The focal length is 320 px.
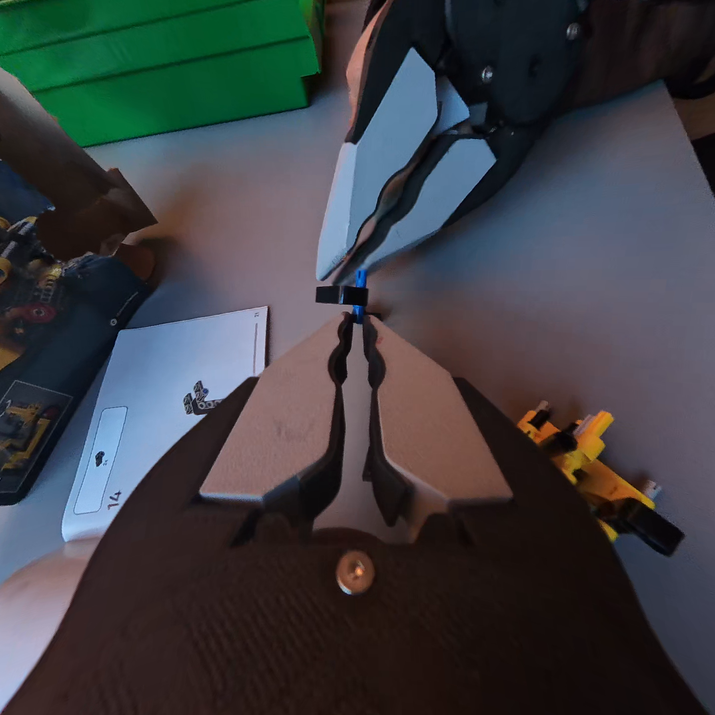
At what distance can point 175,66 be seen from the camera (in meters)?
0.250

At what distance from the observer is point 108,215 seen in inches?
8.68

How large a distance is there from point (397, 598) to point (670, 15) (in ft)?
1.172

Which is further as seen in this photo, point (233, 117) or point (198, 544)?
point (233, 117)

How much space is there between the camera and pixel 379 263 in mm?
165

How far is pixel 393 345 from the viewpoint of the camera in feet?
0.358

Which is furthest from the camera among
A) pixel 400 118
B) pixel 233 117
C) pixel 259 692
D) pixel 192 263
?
pixel 233 117

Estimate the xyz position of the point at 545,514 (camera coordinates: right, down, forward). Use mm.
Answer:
(36, 30, 62)

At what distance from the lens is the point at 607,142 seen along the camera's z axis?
0.708ft

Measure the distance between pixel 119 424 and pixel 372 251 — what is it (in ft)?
0.557

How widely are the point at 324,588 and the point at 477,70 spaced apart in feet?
0.599

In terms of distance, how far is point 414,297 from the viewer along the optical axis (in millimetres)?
192

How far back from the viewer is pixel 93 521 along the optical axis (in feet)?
0.538

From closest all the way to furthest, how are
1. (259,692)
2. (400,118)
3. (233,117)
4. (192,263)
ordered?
(259,692), (400,118), (192,263), (233,117)

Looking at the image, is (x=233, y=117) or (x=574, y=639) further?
(x=233, y=117)

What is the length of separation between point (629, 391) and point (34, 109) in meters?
0.309

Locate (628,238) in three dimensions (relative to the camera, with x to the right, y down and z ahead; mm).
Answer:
(158, -71, 185)

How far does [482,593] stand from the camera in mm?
49

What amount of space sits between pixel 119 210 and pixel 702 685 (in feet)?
1.229

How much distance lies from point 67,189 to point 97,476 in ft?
0.522

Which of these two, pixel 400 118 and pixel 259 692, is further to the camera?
pixel 400 118

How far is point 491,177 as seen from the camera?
15.8cm

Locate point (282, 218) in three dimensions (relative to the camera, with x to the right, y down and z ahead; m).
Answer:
(-0.055, -0.105, 0.235)
